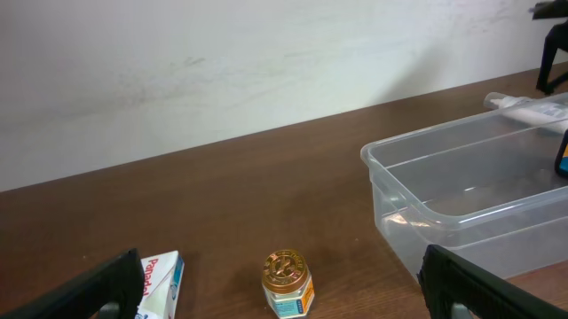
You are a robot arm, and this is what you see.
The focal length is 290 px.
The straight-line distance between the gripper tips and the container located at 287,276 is 15.4 centimetres.
